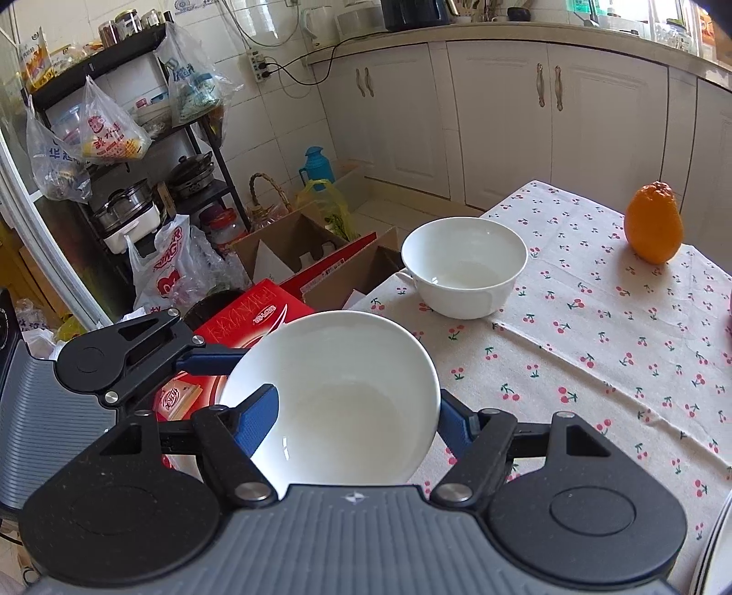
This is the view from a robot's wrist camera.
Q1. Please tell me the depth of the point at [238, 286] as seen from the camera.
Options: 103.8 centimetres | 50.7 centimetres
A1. 103.8 centimetres

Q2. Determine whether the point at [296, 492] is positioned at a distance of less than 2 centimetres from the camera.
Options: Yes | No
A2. No

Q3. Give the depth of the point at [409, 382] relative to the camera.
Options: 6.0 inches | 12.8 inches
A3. 6.0 inches

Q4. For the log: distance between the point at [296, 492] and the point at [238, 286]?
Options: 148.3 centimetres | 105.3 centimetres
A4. 105.3 centimetres

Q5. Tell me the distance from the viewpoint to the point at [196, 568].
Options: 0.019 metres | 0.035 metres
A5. 0.035 metres

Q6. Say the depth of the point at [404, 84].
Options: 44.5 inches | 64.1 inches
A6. 44.5 inches

